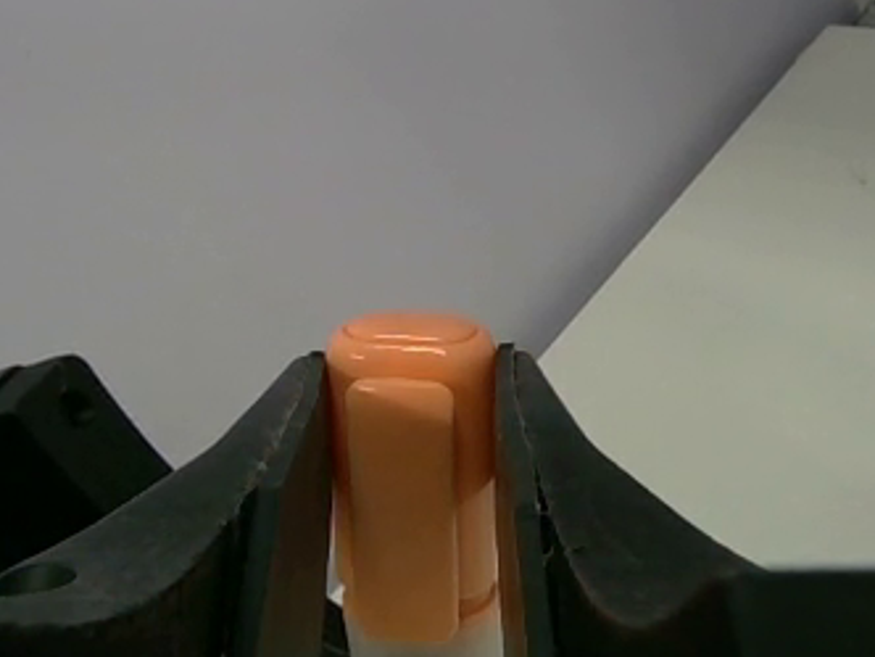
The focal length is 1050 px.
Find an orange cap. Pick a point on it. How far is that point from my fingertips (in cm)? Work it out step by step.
Where the fingertips would meet: at (416, 382), depth ≈ 14.9 cm
Orange cap: at (409, 370), depth ≈ 13.5 cm
Ahead = object depth - fingertip depth = 13.5 - 14.9 = -1.4 cm
Right of the fingertips ≈ 0.0 cm
Down from the fingertips ≈ -0.3 cm
Straight-line distance = sqrt(ahead^2 + right^2 + down^2) = sqrt((-1.4)^2 + 0.0^2 + (-0.3)^2) = 1.4 cm
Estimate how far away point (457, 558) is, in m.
0.144
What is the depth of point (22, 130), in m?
0.567
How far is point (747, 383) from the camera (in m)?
0.583
